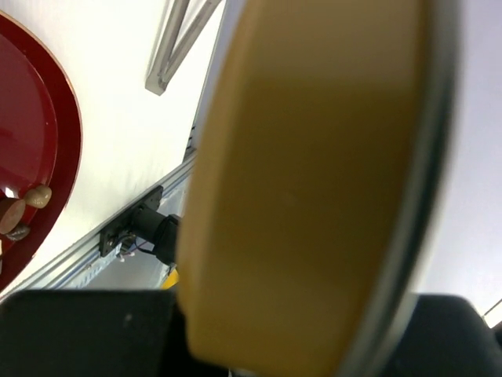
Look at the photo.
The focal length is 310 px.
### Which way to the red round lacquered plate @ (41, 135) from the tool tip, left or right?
Left.

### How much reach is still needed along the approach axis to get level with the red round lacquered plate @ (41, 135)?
6.6 inches.

